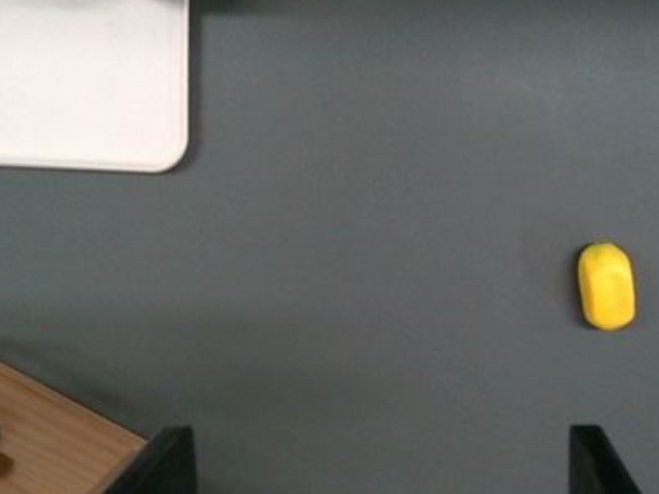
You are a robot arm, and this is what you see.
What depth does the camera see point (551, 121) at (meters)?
It's 0.564 m away.
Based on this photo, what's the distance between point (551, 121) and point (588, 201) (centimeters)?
Roughly 8.4 cm.
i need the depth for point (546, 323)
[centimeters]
I'd say 59.3 cm.
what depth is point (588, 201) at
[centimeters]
Estimated at 57.0 cm.
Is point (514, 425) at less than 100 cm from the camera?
Yes
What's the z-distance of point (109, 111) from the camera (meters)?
Roughly 0.622 m from the viewpoint.
